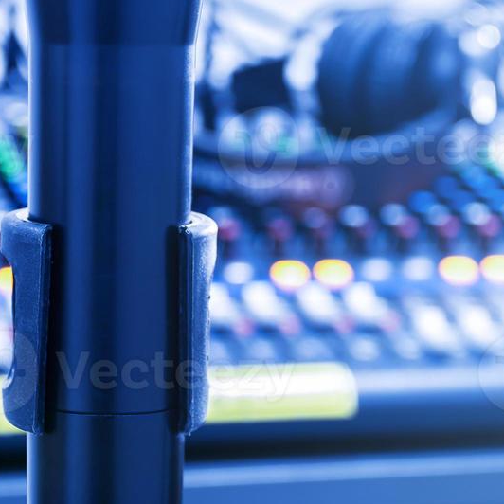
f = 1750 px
What's the distance to the headphone ear cup at column 387, row 72 from the camera position? A rough figure will do.

72cm

Is it the point at column 291, row 64 or the point at column 338, row 399 that's closer to the camera?

the point at column 338, row 399

What's the z-distance of the point at column 102, row 294 from the camera? A rough figure will do.

41cm

How far off is the point at column 174, row 284 from whoever took this picture? A rough figure will do.

41cm

Estimate the distance that separates the headphone ear cup at column 387, row 72 and the point at column 174, row 284. A rough figure will do.

32cm

I'm wondering how far the point at column 338, row 399 is from the point at column 291, row 64. A rough figure will do.

18cm

